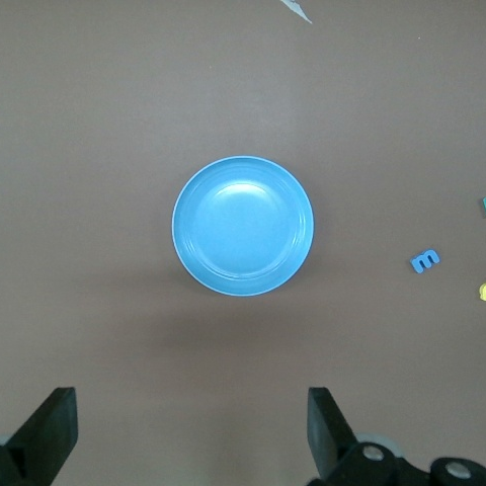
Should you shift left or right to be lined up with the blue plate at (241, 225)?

right

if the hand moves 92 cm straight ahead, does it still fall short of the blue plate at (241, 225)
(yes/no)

no

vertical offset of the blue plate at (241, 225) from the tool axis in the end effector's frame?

up: 5.9 cm

